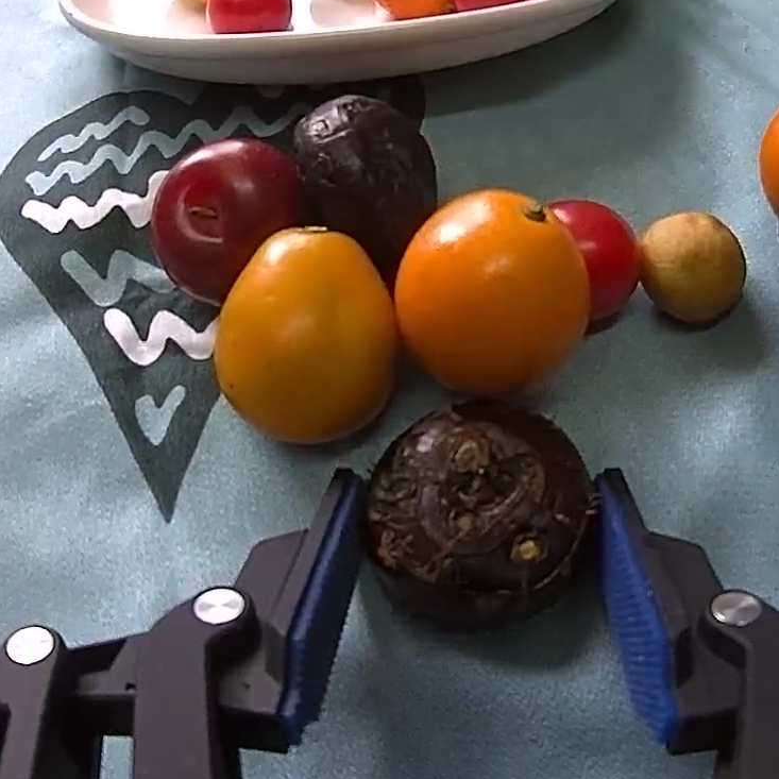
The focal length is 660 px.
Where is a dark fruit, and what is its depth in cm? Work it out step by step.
Position in the image: (484, 494)
Opposite edges: (367, 514), (592, 514)
Size in pixels = 592 - 367 = 225 px
True size ≈ 3.8 cm
Depth = focal length * true size / size in pixels = 660 * 3.8 / 225 = 11.1 cm
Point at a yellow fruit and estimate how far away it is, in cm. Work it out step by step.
Position in the image: (306, 336)
Opposite edges: (294, 443), (321, 229)
Size in pixels = sqrt((321 - 294)^2 + (443 - 229)^2) = 216 px
True size ≈ 4.0 cm
Depth = focal length * true size / size in pixels = 660 * 4.0 / 216 = 12.2 cm
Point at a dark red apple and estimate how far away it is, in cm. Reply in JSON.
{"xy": [236, 191], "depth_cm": 13.1}
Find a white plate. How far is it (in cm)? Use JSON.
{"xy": [117, 0], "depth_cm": 21.8}
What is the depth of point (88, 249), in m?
0.155
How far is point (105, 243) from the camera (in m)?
0.156
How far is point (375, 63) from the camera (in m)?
0.175
